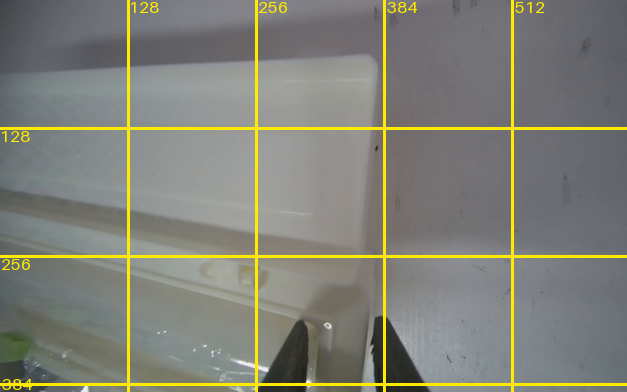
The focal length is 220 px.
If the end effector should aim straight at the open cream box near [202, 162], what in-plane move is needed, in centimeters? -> 6.8 cm to the left / 5.1 cm up
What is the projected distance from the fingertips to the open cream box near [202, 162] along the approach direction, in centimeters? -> 5.2 cm
